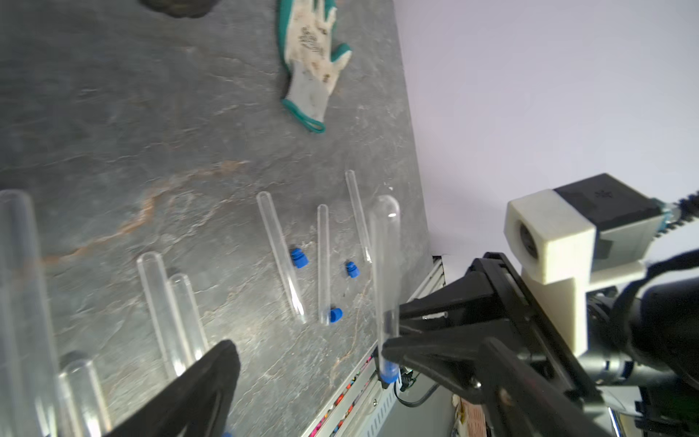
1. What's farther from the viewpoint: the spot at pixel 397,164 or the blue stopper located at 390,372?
The spot at pixel 397,164.
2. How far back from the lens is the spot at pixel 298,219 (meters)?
About 0.309 m.
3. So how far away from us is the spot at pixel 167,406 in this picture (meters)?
About 0.064 m.
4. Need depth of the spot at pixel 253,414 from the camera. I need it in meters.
About 0.242 m.
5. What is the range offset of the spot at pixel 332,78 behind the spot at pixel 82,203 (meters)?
About 0.208 m.
